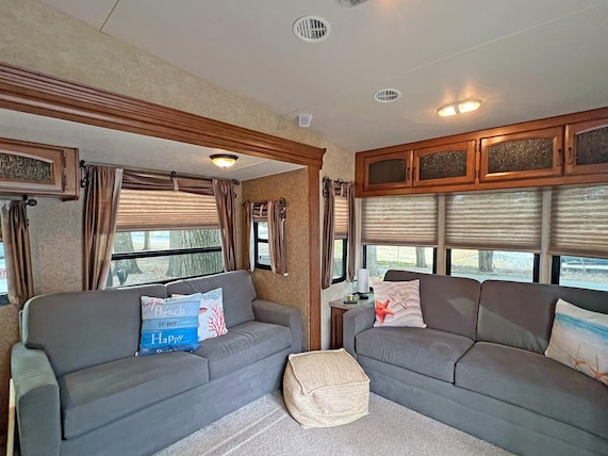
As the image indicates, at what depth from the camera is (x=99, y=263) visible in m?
2.57

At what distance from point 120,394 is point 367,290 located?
8.77ft

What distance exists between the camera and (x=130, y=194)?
2.83 meters

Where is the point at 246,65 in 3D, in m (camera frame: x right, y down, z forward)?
(-0.38, -1.06, 2.06)

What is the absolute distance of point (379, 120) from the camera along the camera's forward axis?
2.76 meters

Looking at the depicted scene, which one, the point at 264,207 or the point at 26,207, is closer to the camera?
the point at 26,207

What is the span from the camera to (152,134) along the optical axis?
1.98 metres

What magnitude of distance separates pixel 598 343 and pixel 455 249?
155 centimetres

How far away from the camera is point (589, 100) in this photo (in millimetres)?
2125

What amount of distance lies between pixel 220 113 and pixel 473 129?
219 cm

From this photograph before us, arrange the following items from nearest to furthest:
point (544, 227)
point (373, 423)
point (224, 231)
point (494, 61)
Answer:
point (494, 61), point (373, 423), point (544, 227), point (224, 231)

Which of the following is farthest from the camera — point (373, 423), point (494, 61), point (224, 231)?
point (224, 231)

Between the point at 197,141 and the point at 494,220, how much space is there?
113 inches

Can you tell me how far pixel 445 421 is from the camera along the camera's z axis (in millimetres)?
2216

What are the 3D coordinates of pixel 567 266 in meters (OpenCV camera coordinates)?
(2.38, 0.35, 2.71)

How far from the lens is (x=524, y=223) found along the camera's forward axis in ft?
9.48

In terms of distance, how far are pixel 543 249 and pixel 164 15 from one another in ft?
11.2

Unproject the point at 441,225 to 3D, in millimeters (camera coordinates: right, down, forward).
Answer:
(1541, -26, 3402)

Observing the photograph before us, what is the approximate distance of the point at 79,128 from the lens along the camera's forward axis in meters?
1.82

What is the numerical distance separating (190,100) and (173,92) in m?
0.12

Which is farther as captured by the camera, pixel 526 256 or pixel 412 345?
pixel 526 256

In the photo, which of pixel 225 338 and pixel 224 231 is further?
pixel 224 231

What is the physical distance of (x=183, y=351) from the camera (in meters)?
2.33
